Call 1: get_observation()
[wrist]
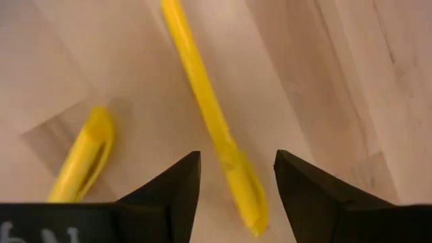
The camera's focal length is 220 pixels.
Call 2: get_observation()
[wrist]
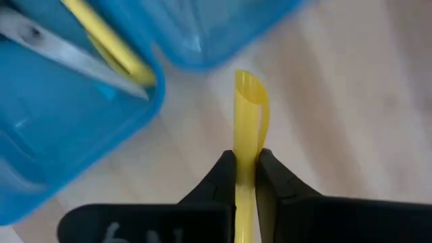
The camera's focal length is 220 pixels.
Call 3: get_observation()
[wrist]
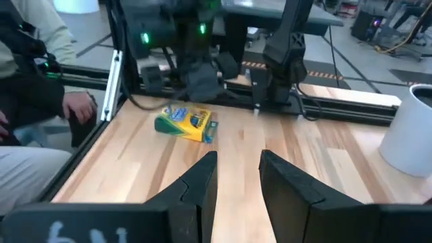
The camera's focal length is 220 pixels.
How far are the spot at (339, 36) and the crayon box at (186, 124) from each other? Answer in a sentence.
The segment joining the spot at (339, 36) and the crayon box at (186, 124) has a length of 464.6 centimetres.

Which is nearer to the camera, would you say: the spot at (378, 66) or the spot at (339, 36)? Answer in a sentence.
Checking the spot at (378, 66) against the spot at (339, 36), the one with less depth is the spot at (378, 66).

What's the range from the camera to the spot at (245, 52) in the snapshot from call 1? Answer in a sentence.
From where the picture was taken, the spot at (245, 52) in the snapshot from call 1 is about 11.3 centimetres away.

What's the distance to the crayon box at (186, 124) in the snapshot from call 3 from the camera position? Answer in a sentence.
The z-distance from the camera to the crayon box at (186, 124) in the snapshot from call 3 is 42.5 centimetres.

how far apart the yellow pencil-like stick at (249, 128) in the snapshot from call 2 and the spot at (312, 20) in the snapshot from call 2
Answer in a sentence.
The spot at (312, 20) in the snapshot from call 2 lies at a distance from the yellow pencil-like stick at (249, 128) in the snapshot from call 2 of about 13.1 centimetres.

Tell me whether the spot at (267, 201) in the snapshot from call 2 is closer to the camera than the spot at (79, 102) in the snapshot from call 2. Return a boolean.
True

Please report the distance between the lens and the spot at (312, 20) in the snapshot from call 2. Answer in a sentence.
The range from the camera to the spot at (312, 20) in the snapshot from call 2 is 17.1 centimetres.

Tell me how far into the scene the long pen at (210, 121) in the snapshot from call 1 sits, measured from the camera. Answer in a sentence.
Relative to the camera, the long pen at (210, 121) in the snapshot from call 1 sits at a depth of 11.4 centimetres.

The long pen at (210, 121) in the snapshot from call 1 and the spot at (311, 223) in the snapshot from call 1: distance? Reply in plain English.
Straight-line distance, the long pen at (210, 121) in the snapshot from call 1 to the spot at (311, 223) in the snapshot from call 1: 6.4 centimetres.

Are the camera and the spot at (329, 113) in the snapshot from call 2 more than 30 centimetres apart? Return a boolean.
False

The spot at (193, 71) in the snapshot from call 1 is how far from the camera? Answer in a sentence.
The scene depth at the spot at (193, 71) in the snapshot from call 1 is 10.9 centimetres.

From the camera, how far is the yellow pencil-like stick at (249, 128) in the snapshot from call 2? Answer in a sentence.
The image puts the yellow pencil-like stick at (249, 128) in the snapshot from call 2 at a depth of 9.0 centimetres.

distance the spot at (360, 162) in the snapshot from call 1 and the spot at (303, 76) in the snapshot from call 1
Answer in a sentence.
distance from the spot at (360, 162) in the snapshot from call 1 to the spot at (303, 76) in the snapshot from call 1 is roughly 6.5 centimetres

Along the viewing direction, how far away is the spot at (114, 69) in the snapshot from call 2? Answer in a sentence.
Relative to the camera, the spot at (114, 69) in the snapshot from call 2 sits at a depth of 14.0 centimetres.

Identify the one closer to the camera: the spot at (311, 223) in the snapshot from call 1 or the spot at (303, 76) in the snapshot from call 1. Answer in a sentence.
Measured from the camera, the closer of the spot at (311, 223) in the snapshot from call 1 and the spot at (303, 76) in the snapshot from call 1 is the spot at (311, 223) in the snapshot from call 1.

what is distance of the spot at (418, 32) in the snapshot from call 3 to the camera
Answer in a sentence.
Seen from the camera, the spot at (418, 32) in the snapshot from call 3 lies at a depth of 348.7 centimetres.

